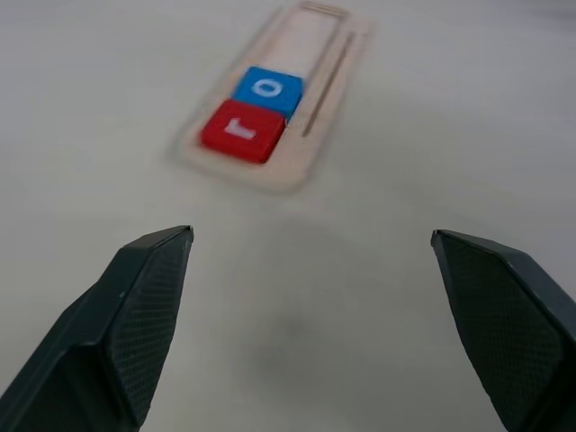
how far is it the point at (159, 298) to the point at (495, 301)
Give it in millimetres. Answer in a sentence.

My estimate is 71 mm.

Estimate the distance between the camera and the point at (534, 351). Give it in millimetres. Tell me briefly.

Roughly 63 mm.

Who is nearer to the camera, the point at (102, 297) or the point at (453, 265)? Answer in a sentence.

The point at (102, 297) is closer.

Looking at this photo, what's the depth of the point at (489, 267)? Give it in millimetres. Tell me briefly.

Looks like 74 mm.

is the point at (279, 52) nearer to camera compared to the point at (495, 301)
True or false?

false

